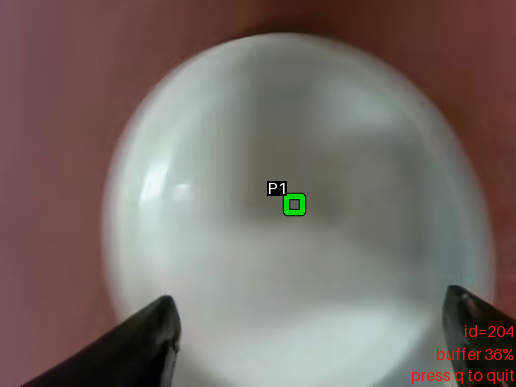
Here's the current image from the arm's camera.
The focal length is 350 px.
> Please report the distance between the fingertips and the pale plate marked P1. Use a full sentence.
The separation between the fingertips and the pale plate marked P1 measures 7.9 cm.
